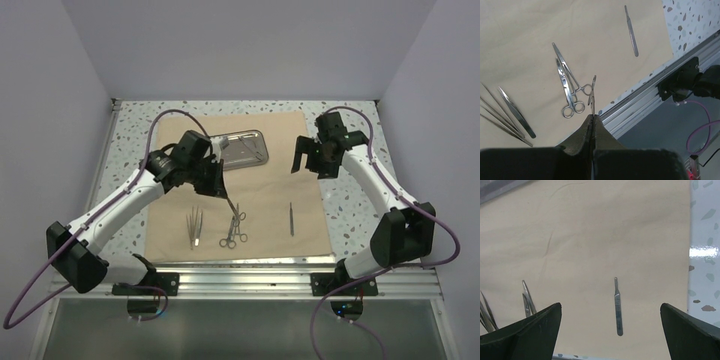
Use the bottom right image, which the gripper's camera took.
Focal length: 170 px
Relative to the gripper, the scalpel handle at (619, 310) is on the right.
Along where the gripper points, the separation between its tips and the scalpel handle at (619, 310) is 8.8 centimetres.
